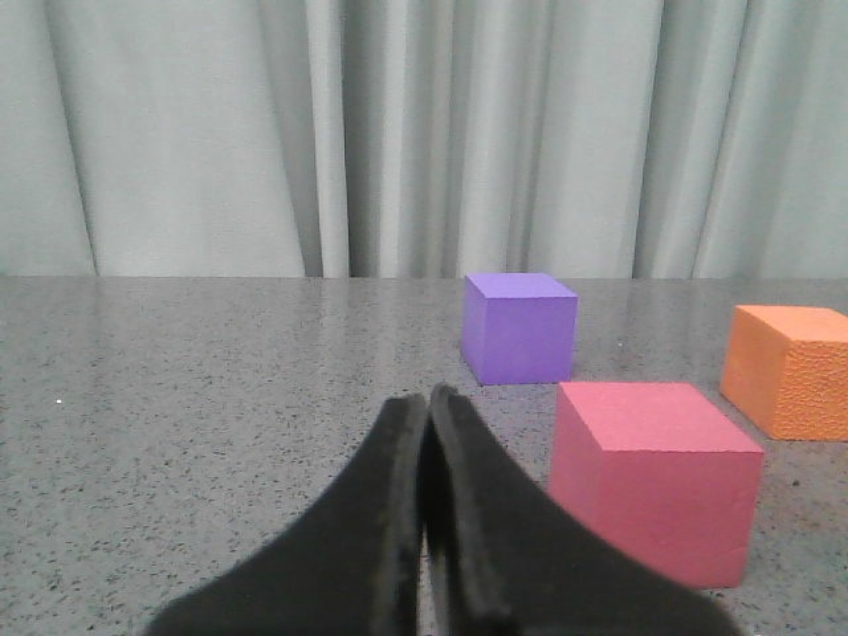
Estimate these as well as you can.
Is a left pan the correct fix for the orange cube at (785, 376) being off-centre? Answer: no
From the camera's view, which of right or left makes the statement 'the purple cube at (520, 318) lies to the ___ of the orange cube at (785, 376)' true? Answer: left
